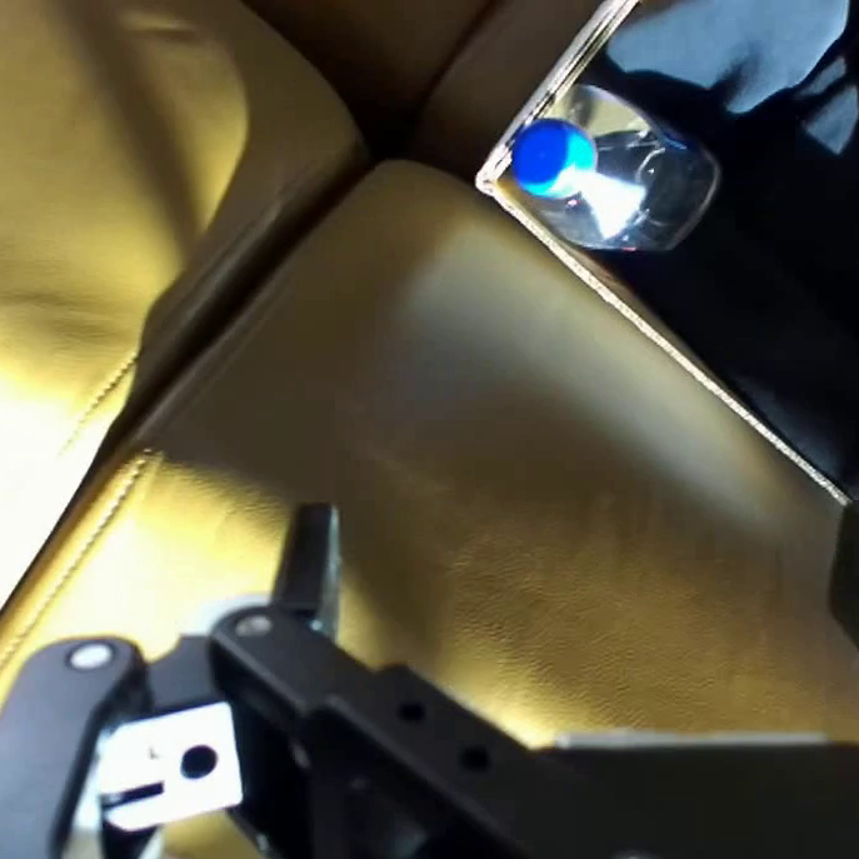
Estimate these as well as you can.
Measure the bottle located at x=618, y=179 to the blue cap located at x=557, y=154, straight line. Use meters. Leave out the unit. 0.046
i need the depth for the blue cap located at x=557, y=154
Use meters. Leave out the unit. 0.385
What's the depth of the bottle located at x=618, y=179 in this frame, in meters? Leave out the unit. 0.418
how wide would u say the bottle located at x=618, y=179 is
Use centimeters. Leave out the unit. 7.0
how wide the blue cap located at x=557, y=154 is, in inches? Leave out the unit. 1.4
